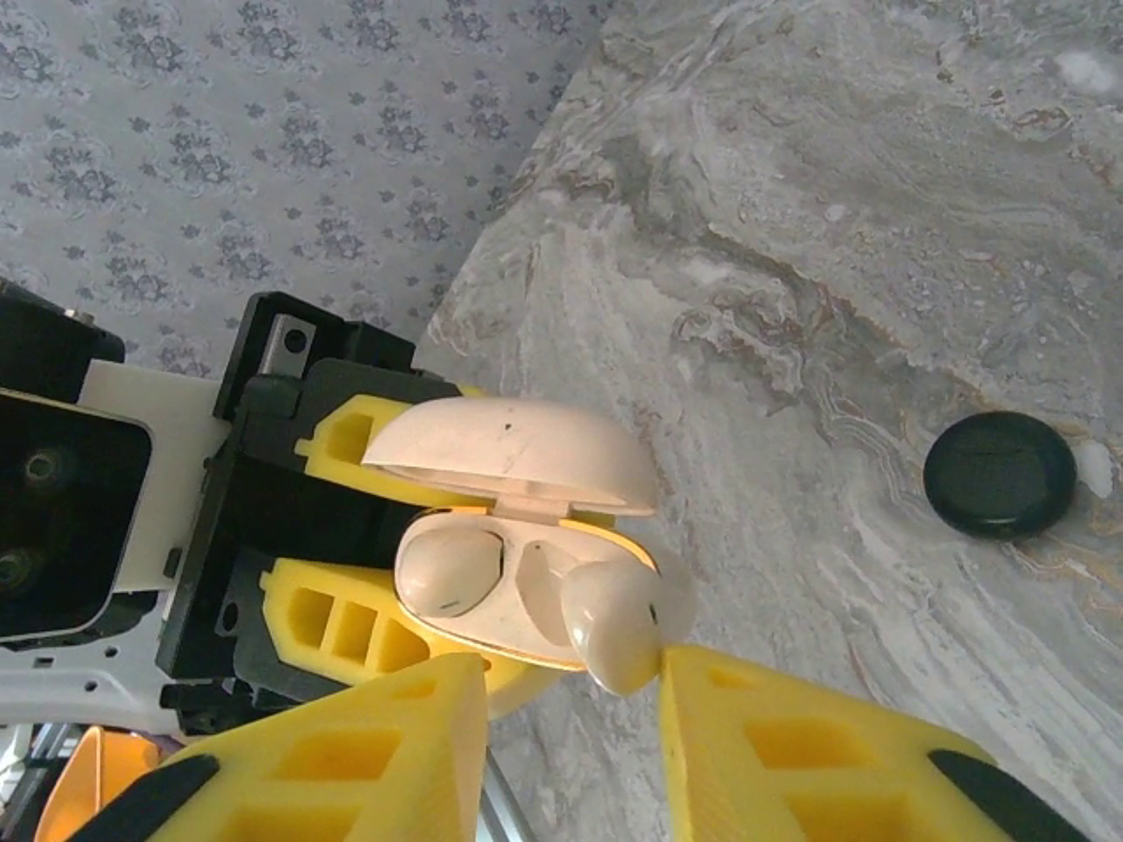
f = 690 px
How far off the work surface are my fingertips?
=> about 21.9 cm
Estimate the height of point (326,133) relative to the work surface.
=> about 14.8 cm
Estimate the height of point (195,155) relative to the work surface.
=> about 22.7 cm
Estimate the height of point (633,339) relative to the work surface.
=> about 0.0 cm
